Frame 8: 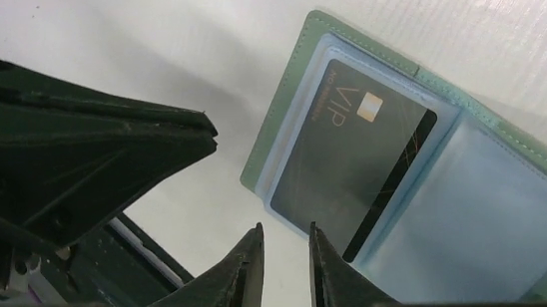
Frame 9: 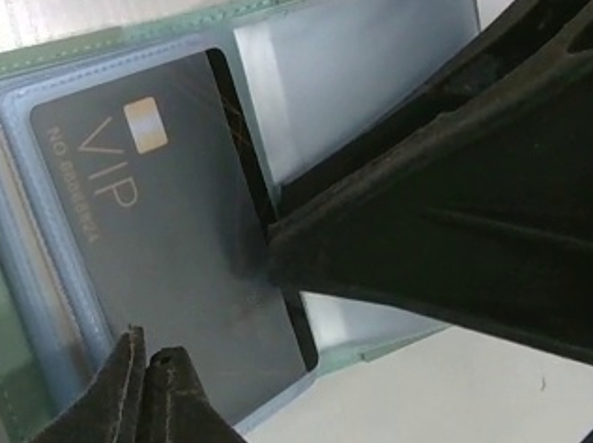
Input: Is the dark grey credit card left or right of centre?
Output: left
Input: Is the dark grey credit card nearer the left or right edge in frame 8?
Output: right
